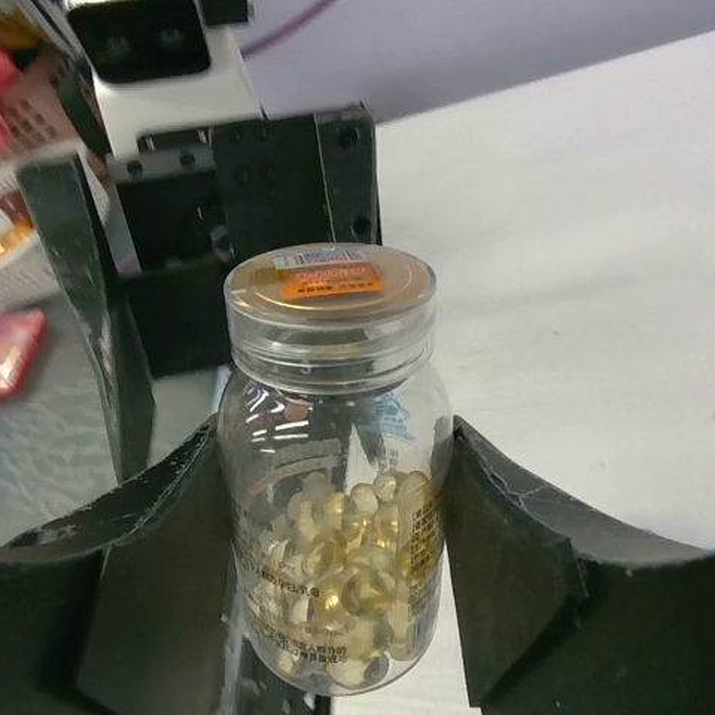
What's the lid @ (326, 316)'s width (m)? Round it.
Answer: about 0.04m
